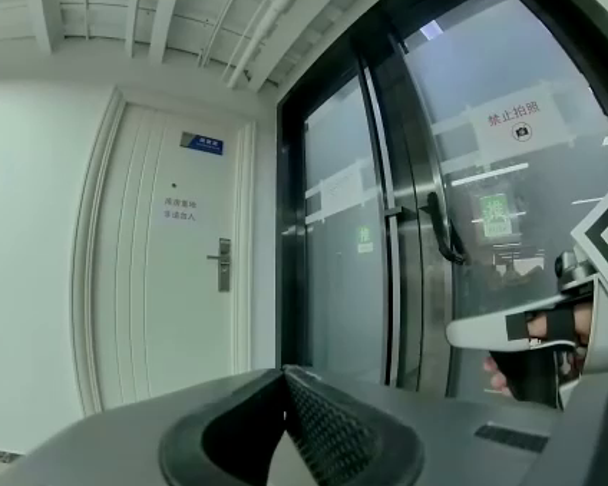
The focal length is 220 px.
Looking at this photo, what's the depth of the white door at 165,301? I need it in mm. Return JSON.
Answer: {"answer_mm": 1048}
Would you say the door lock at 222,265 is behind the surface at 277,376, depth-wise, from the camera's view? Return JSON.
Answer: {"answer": true}
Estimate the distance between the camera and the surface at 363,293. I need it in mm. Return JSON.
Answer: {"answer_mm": 1020}
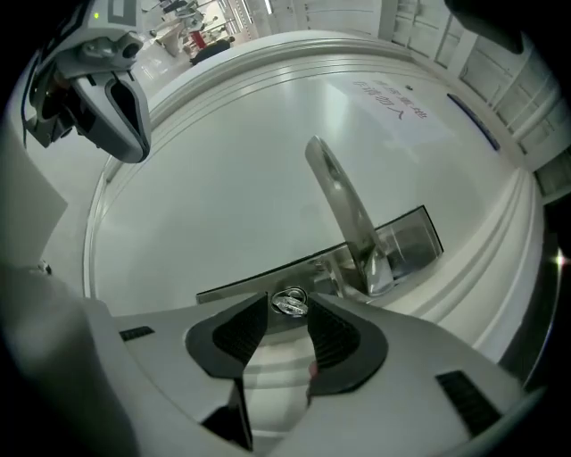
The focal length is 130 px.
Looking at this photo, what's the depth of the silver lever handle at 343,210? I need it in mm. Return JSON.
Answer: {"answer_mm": 89}
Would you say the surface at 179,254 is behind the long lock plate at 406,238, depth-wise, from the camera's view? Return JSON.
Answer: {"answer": true}
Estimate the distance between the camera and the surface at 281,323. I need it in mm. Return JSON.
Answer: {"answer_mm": 127}
